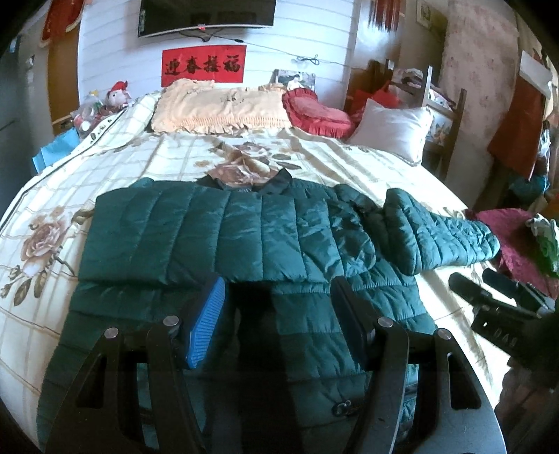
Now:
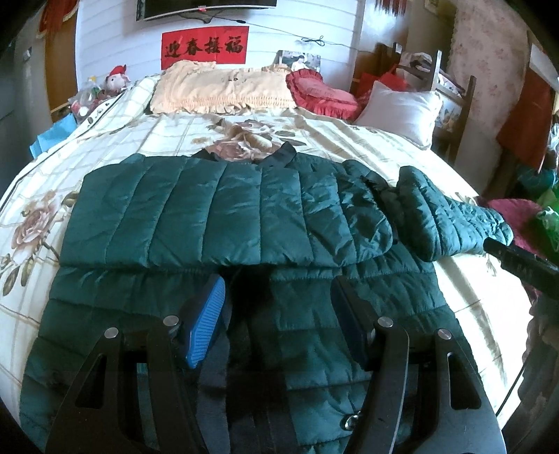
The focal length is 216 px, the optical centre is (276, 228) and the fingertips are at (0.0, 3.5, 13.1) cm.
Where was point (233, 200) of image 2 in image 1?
[239, 226]
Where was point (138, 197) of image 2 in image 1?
[154, 221]
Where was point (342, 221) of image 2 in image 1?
[331, 243]
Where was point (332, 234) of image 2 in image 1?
[323, 255]
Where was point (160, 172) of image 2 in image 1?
[172, 199]
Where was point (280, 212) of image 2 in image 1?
[278, 237]
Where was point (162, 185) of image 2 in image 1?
[175, 212]
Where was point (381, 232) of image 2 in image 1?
[365, 252]
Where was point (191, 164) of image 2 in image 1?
[199, 192]
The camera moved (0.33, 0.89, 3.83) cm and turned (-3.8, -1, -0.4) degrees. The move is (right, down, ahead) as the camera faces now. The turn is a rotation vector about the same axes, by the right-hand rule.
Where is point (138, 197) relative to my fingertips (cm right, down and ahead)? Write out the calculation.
Same point in image 1: (154, 221)
Lens distortion: too large to triangulate
Estimated depth ~ 19.6 cm
Right of the camera ~ -14.8 cm
Down from the camera ~ -3.4 cm
From the fingertips = (right, down, depth) - fingertips = (-14.8, -3.4, 19.6) - (0.0, 3.5, 13.1) = (-14.8, -6.9, 6.5) cm
Would the fingertips close on that exact spot? no
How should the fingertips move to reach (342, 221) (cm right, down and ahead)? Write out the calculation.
Same point in image 1: (331, 243)
Lens distortion: small
Corrected for the turn = (331, 243) rotated by (3.8, 1, 0.4) degrees = (335, 229)
Parallax in y = 229 - 221 = 8 px, too small to triangulate
Estimated depth ~ 21.9 cm
Right of the camera ~ 6.9 cm
Down from the camera ~ -0.7 cm
From the fingertips = (right, down, depth) - fingertips = (6.9, -0.7, 21.9) - (0.0, 3.5, 13.1) = (6.9, -4.2, 8.8) cm
Would the fingertips close on that exact spot? no
